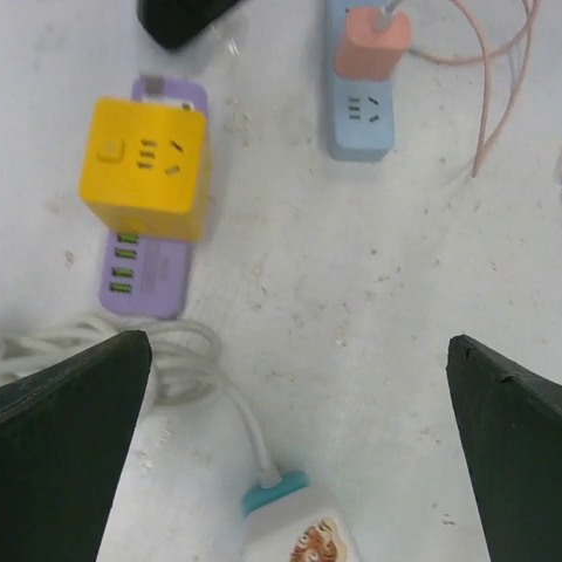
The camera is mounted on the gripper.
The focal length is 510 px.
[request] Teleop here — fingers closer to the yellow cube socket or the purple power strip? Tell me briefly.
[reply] the yellow cube socket
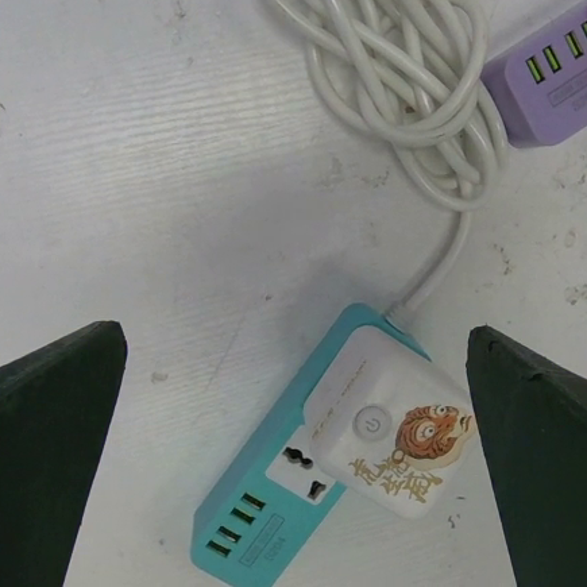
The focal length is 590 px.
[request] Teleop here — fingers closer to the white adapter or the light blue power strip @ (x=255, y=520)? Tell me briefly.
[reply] the white adapter
